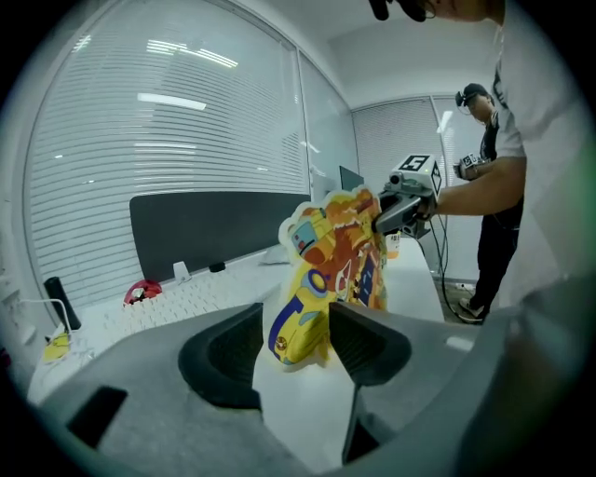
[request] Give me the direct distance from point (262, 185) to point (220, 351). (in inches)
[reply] 24.9 inches
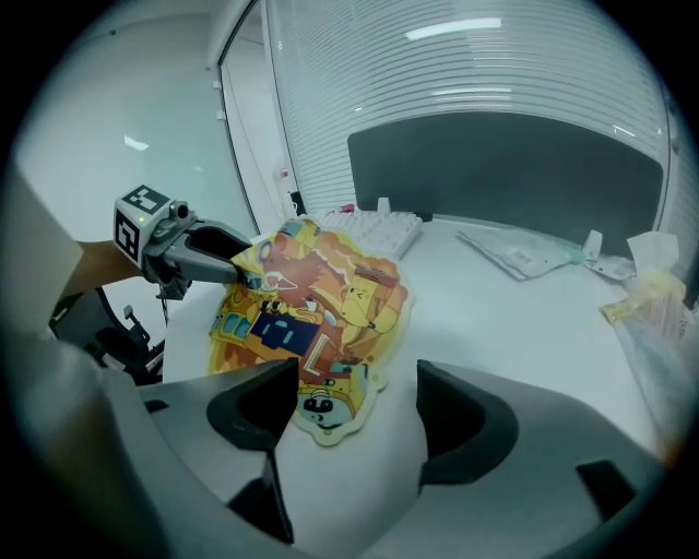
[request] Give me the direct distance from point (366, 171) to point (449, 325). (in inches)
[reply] 18.8 inches
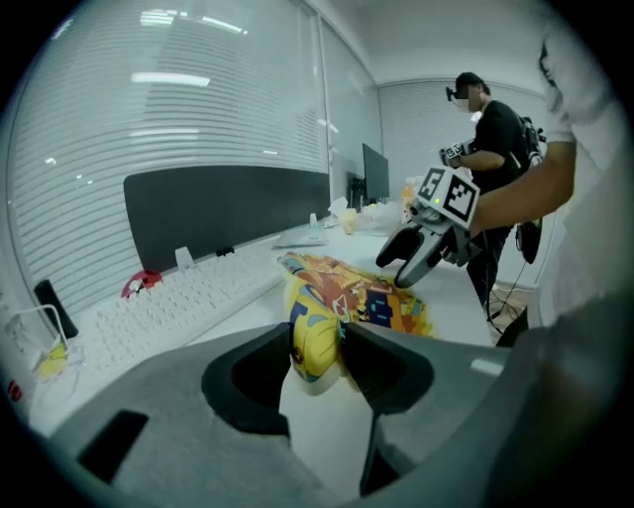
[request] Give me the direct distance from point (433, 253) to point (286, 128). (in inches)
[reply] 27.2 inches
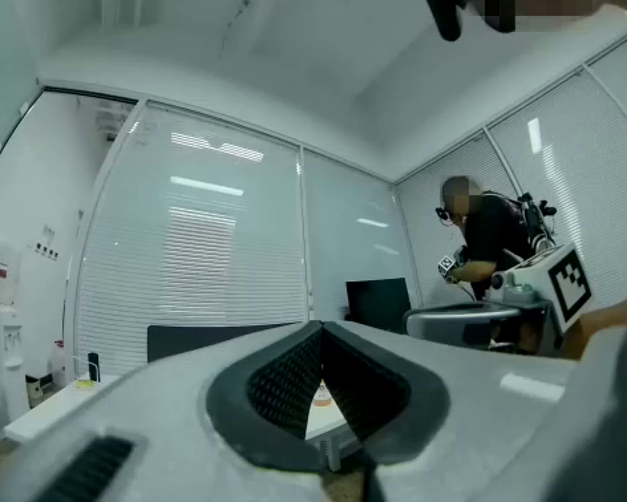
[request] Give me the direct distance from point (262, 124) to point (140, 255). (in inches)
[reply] 51.0 inches
